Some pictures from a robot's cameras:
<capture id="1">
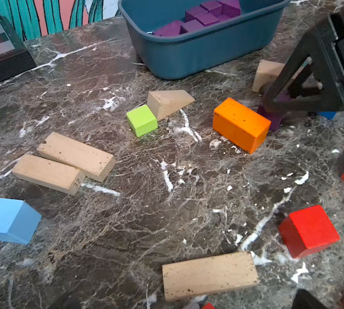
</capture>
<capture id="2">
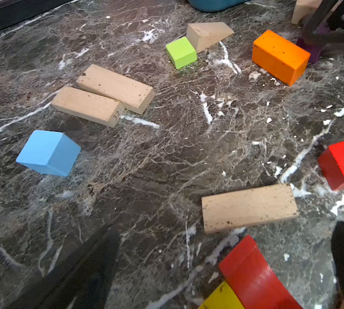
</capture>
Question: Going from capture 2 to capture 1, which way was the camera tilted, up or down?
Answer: up

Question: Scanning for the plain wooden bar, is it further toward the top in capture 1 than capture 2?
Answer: no

